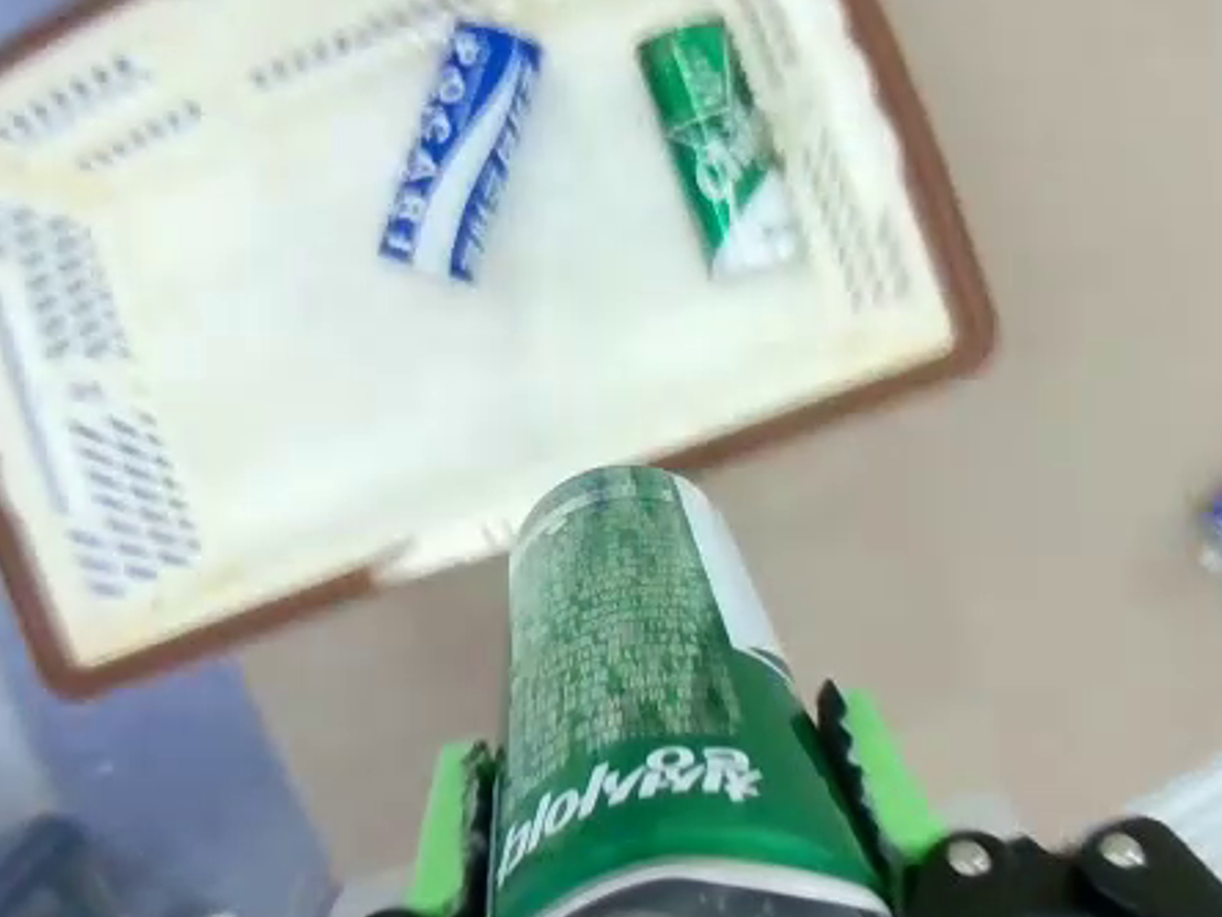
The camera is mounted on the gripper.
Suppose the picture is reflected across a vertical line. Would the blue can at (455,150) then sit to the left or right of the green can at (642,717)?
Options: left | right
right
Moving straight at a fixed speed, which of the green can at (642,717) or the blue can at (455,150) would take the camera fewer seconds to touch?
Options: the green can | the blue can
the green can
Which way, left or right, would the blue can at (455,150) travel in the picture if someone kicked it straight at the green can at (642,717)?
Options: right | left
right
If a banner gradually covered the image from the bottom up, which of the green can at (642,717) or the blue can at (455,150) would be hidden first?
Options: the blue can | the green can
the green can
